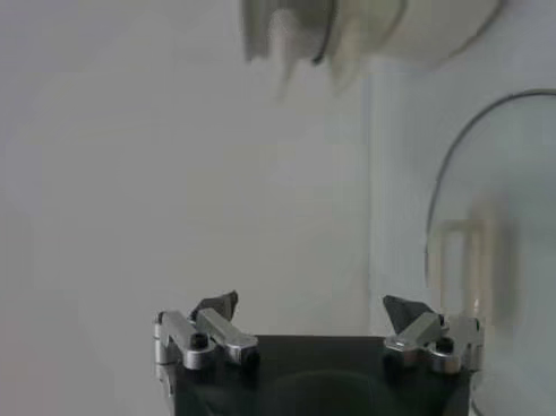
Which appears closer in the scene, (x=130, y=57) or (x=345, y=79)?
(x=345, y=79)

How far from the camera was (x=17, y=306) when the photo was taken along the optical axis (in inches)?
27.13

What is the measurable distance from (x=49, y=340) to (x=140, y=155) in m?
0.378

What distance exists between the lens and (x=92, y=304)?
691 millimetres

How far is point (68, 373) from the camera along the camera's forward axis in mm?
697

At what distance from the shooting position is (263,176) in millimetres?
682

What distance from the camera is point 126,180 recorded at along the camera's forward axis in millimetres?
680

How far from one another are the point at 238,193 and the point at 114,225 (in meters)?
0.229

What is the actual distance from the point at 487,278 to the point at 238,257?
0.442 m

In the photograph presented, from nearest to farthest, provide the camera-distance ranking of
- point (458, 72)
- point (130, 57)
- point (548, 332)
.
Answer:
point (548, 332) → point (458, 72) → point (130, 57)

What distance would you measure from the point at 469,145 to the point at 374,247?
33.3 cm

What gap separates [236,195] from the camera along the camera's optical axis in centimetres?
68.4

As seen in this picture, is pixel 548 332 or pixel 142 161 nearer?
pixel 548 332

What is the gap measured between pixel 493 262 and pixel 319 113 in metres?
0.430

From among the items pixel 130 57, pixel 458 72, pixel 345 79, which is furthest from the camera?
pixel 130 57

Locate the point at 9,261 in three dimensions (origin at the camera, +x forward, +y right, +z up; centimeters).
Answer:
(68.2, -47.7, -9.6)

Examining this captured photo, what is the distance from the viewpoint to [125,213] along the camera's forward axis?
2.242ft

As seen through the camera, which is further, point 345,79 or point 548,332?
point 345,79

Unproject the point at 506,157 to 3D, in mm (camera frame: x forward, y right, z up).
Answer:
(306, 195, 43)

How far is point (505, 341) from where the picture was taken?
0.317 meters

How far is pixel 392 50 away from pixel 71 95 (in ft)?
1.854

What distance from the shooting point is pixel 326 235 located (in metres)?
0.686

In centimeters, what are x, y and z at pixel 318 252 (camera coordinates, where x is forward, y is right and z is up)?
(68.8, 7.6, -8.3)
